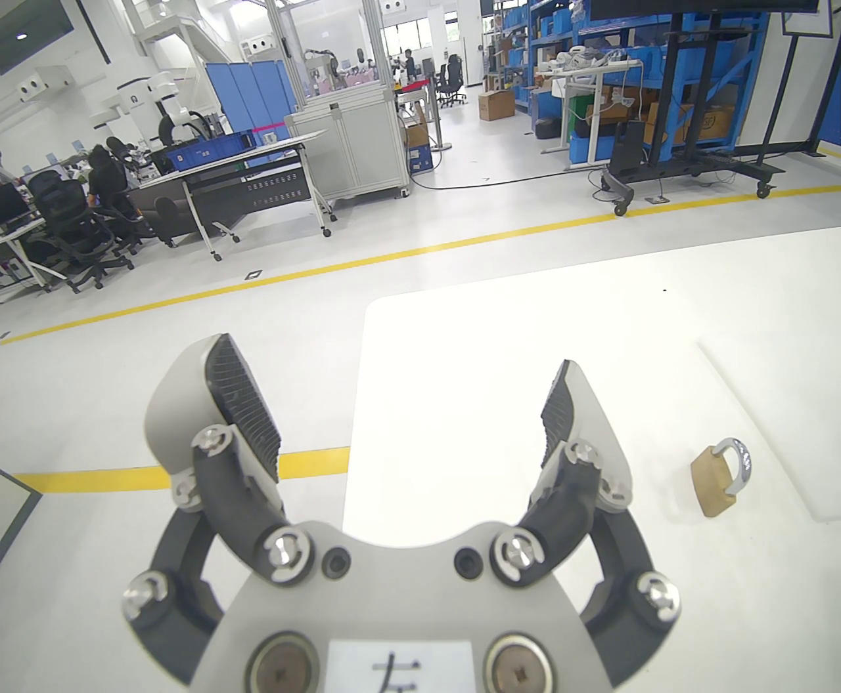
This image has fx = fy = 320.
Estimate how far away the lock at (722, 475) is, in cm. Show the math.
Actual size ≈ 4.1 cm
Edge pixels: (709, 447), (735, 502)
Size in pixels = √((735 − 709)² + (502 − 447)²) = 61 px
Distance = focal length × actual size / size in pixels = 320 × 4.1 / 61 = 21.5 cm
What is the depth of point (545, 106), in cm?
400.4
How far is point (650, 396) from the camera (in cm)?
30.3
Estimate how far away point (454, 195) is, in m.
2.870
